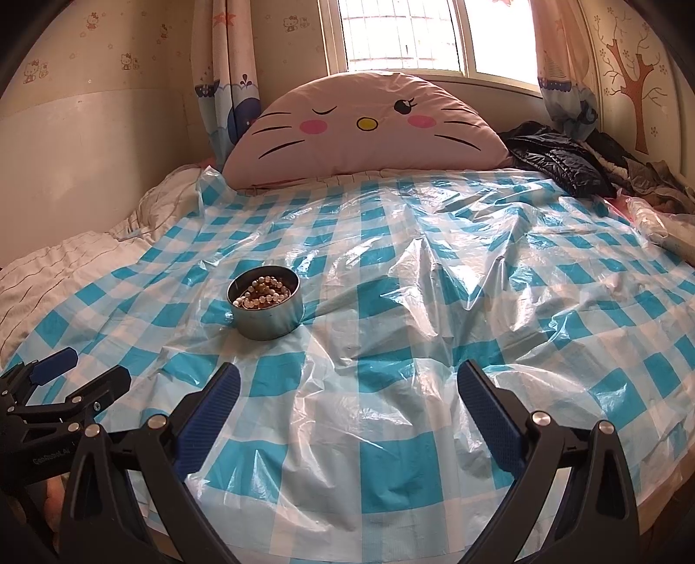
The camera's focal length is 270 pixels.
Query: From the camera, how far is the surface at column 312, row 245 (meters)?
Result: 0.499
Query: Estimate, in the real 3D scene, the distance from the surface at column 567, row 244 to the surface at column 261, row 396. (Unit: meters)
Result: 0.551
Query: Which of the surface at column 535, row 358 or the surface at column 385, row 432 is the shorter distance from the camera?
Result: surface at column 385, row 432
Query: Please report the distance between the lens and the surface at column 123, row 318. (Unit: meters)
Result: 0.316
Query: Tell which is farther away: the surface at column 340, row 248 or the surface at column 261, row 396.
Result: surface at column 340, row 248
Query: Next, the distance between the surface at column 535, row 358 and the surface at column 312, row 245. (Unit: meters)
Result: 0.412
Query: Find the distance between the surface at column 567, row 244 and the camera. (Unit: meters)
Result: 0.375
